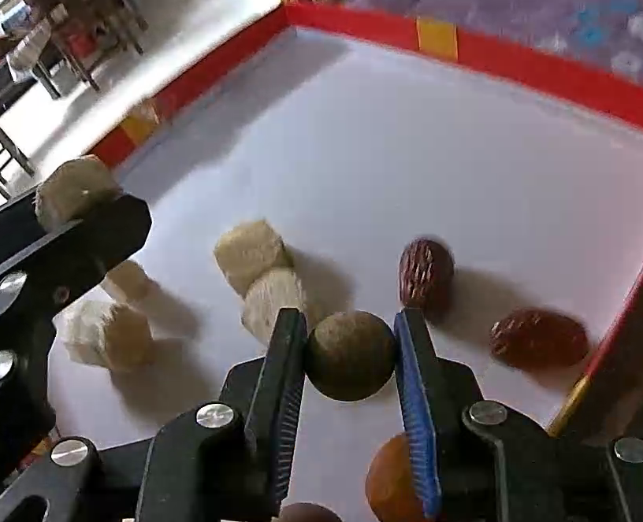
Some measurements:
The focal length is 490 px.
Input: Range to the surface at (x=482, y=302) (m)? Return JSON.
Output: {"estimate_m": 0.152}
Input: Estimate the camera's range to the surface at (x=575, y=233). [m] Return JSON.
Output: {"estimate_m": 0.152}
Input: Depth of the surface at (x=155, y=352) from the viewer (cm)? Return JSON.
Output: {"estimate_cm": 18.7}
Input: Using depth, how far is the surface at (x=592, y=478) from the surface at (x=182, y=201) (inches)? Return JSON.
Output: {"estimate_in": 8.4}
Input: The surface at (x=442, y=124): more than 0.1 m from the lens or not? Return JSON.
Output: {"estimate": true}
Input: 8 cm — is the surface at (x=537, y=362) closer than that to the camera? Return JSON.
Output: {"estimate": false}
